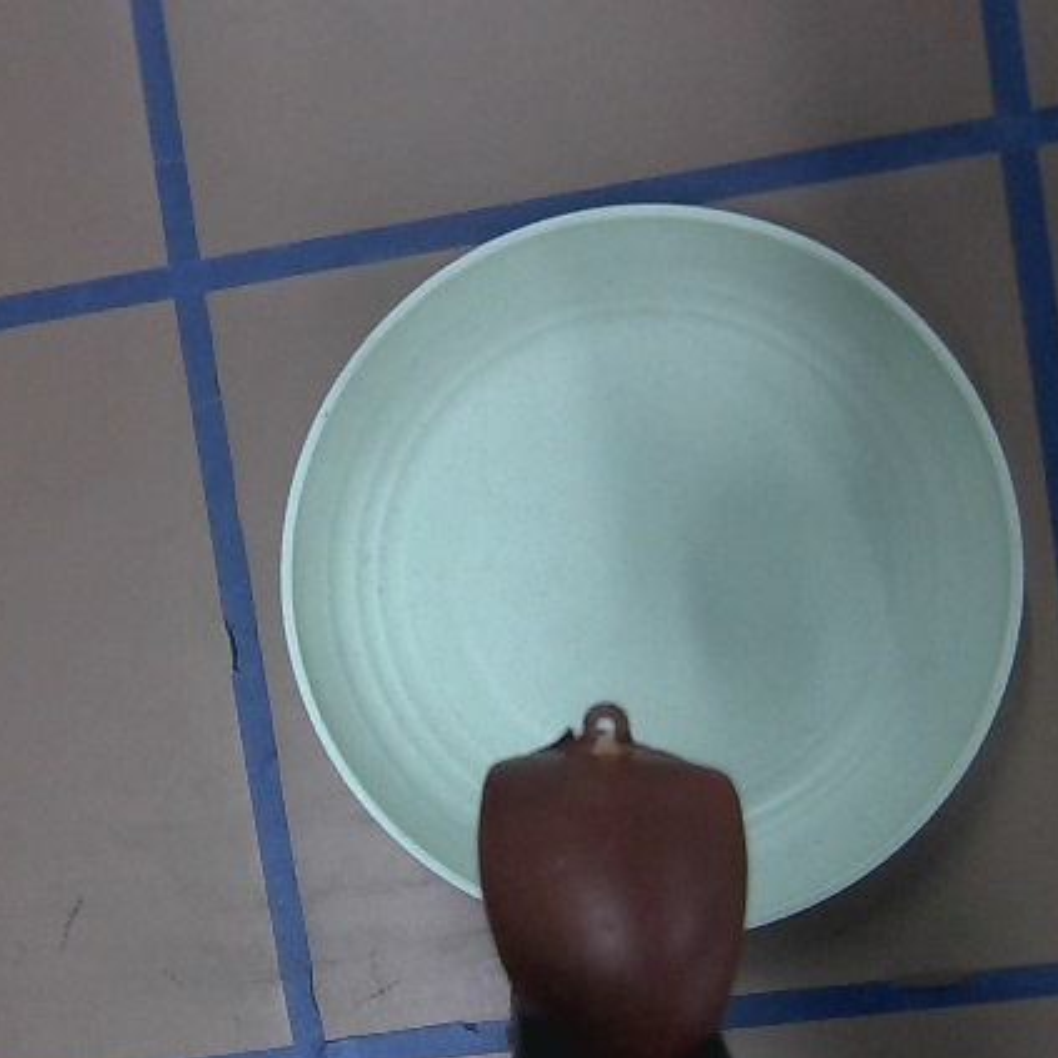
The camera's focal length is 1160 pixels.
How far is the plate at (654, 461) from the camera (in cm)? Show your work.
Real span ≈ 20.0 cm
Opposite edges: (286, 518), (1022, 599)
Span in pixels = √((1022 - 286)² + (599 - 518)²) = 740 px
Depth = focal length × real span / span in pixels = 1160 × 20.0 / 740 = 31.4 cm
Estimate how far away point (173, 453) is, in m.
0.352
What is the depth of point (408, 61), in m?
0.338
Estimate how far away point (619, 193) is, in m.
0.334
